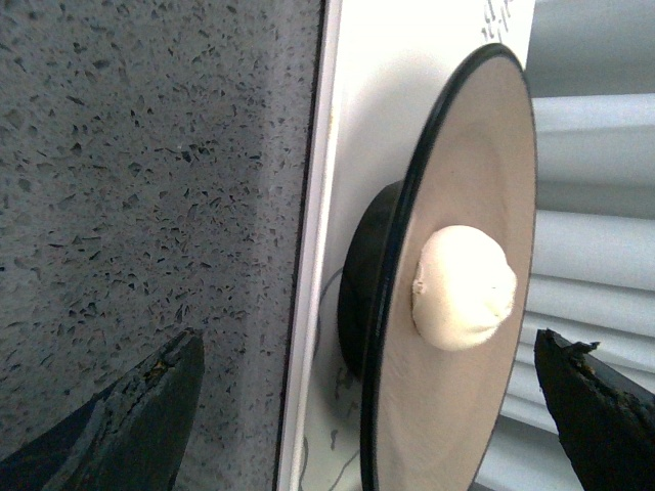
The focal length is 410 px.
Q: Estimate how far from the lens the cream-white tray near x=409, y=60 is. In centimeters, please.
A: That's 20.4 cm.
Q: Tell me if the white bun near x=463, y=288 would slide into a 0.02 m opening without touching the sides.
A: no
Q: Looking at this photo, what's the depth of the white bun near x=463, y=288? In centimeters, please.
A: 16.5 cm from the camera.
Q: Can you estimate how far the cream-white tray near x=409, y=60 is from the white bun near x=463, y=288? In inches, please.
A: That's roughly 4.7 in.
